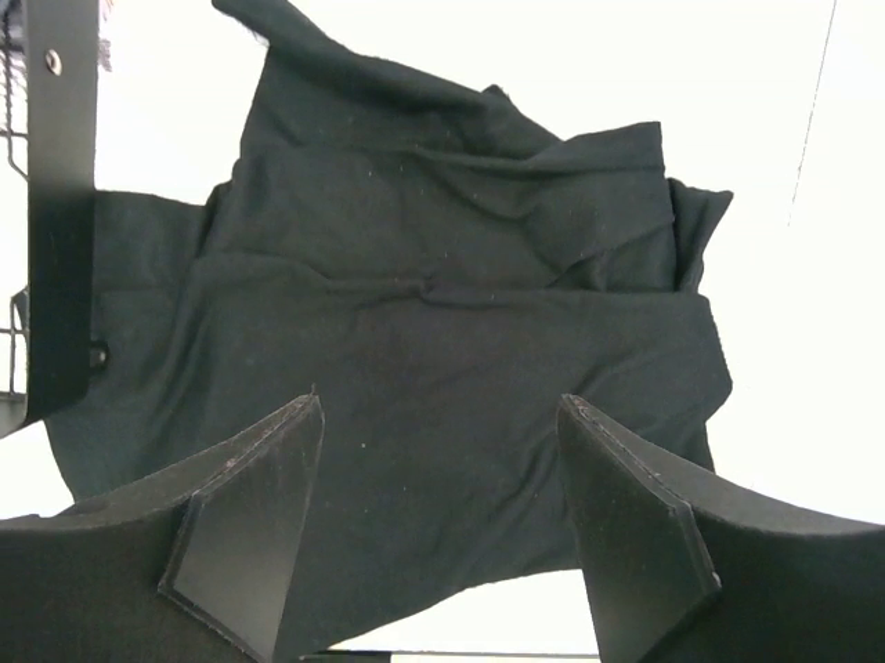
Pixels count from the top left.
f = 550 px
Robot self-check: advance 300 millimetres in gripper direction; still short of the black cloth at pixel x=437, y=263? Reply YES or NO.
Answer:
NO
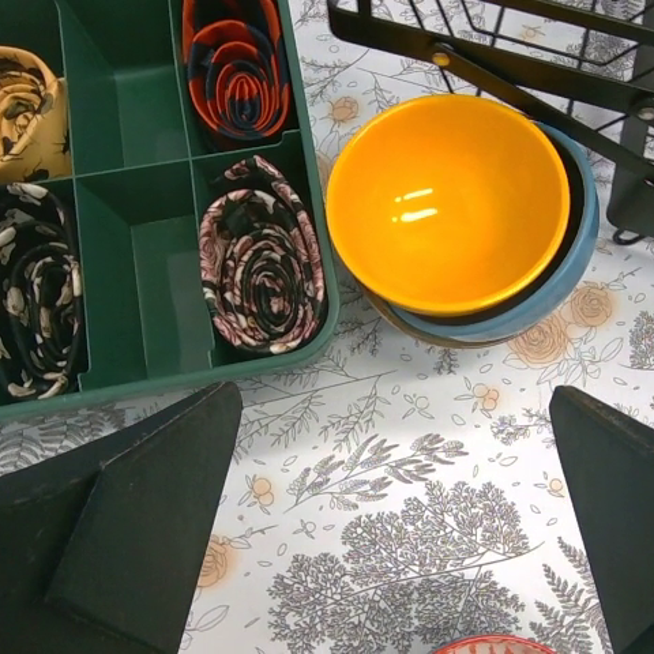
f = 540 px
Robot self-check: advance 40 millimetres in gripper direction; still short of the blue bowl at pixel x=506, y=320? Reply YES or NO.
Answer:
YES
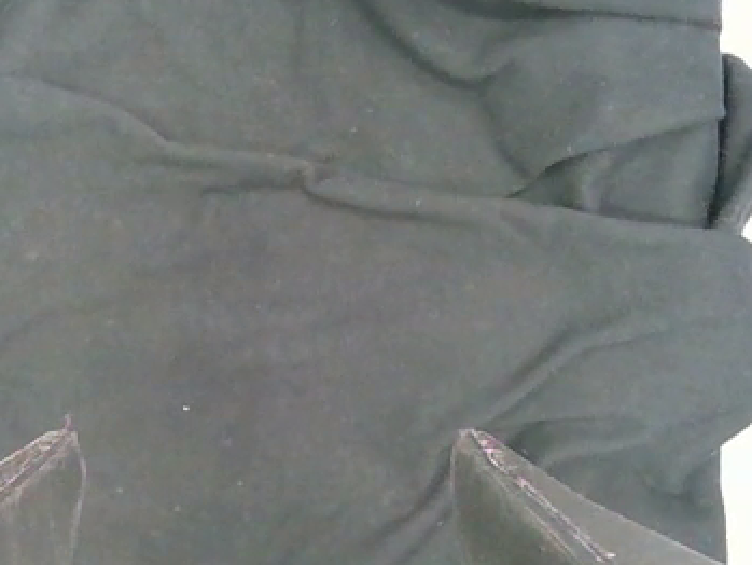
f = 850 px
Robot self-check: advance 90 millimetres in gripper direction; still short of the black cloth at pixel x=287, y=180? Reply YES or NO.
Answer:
YES
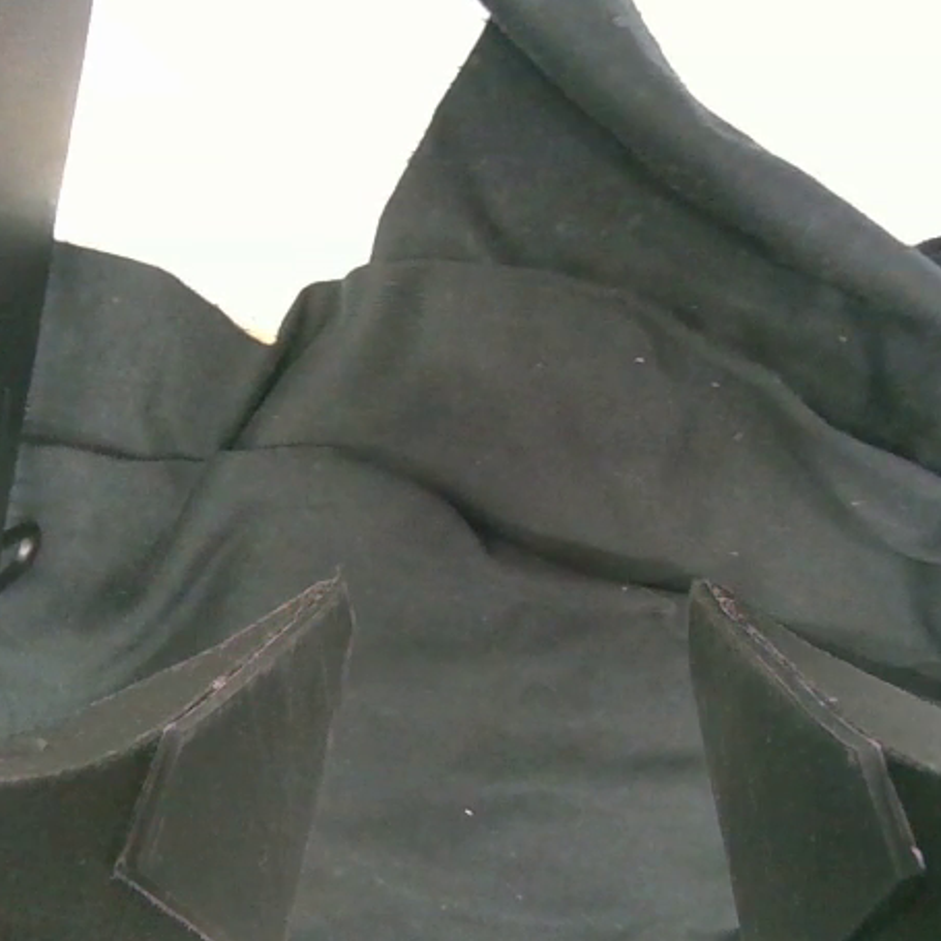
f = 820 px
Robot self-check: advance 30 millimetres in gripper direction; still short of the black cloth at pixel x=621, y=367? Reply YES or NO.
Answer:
YES
